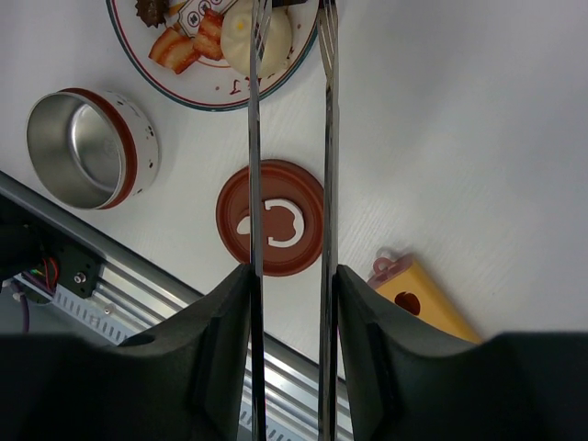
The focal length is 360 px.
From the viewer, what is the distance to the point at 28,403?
1.23 inches

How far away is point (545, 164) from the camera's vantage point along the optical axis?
28.1cm

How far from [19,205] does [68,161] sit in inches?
5.16

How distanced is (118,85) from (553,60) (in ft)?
1.246

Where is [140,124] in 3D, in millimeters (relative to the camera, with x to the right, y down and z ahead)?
(-149, -95, 339)

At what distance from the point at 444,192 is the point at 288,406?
1.032 feet

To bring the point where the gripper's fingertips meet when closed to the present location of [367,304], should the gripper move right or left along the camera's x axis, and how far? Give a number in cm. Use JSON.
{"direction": "right", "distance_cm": 2.1}

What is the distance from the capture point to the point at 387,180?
0.319 metres

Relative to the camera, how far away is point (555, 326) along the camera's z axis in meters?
0.321

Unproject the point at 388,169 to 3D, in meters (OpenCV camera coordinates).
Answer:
(0.079, -0.048, 0.316)

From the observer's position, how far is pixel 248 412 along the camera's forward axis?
45.2 cm

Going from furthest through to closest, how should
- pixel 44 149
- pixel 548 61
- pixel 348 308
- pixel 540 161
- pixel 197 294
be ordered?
pixel 197 294 → pixel 44 149 → pixel 540 161 → pixel 548 61 → pixel 348 308

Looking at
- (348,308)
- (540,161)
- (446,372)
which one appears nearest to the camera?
(446,372)

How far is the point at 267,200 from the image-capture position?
1.114ft

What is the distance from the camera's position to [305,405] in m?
0.431

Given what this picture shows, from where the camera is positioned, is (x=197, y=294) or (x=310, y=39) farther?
(x=197, y=294)

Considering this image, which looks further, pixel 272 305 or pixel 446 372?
pixel 272 305

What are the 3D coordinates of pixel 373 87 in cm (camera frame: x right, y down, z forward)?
(6.3, -11.3, 29.7)

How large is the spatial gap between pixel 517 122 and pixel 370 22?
0.457 ft

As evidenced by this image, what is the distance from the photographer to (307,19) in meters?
0.279

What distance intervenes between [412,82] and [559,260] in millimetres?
195

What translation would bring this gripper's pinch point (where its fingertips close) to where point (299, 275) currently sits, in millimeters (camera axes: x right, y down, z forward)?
(4, 33, 225)

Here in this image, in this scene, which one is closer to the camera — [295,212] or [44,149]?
[295,212]

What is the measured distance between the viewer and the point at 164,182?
38.2 cm

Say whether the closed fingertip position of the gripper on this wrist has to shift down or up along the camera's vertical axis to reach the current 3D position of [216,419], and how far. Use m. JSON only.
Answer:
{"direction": "down", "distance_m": 0.026}

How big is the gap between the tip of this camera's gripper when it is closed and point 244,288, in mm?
31

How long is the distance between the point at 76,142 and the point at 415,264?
37.0 cm
